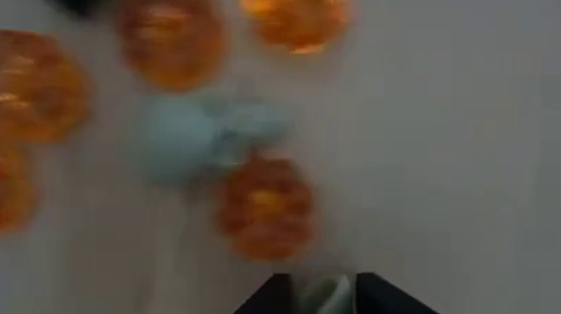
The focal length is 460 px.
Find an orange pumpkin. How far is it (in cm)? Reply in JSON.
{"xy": [24, 89], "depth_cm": 9.8}
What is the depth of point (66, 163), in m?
0.10
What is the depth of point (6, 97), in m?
0.10
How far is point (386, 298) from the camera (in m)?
0.09
